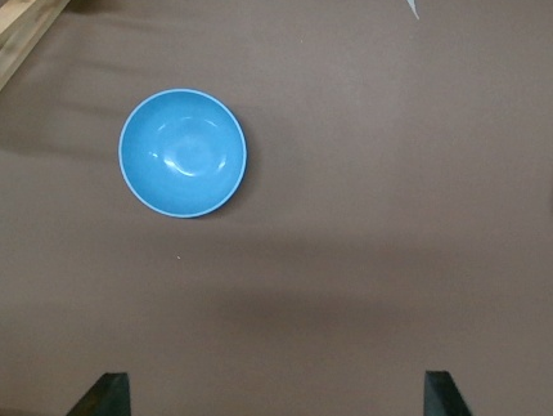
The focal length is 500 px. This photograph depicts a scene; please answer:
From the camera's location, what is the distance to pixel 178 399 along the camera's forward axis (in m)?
0.618

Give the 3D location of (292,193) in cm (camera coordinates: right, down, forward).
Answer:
(1.9, -1.7, 57.8)

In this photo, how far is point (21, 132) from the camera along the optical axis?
0.593 meters

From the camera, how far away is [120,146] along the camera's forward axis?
53.2cm

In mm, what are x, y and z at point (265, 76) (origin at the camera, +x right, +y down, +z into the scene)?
(-12, -149, 564)

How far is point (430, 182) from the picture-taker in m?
0.564

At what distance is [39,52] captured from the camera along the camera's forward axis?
0.580 meters

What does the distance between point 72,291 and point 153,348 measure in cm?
11.8

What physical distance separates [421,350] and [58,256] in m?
0.445

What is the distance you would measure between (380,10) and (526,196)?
271mm

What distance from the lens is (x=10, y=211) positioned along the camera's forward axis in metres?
0.606

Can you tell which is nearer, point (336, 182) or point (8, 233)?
point (336, 182)

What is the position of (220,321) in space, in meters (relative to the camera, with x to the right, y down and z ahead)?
(-0.065, 0.134, 0.602)

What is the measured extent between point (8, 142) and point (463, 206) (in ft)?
1.753

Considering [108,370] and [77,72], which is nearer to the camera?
[77,72]

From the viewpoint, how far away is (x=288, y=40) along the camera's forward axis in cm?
55.7

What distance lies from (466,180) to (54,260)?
1.615ft

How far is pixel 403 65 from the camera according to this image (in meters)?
0.550

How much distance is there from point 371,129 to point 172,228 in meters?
0.257

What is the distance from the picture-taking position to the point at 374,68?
21.78 inches

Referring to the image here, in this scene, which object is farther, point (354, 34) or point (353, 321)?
point (353, 321)
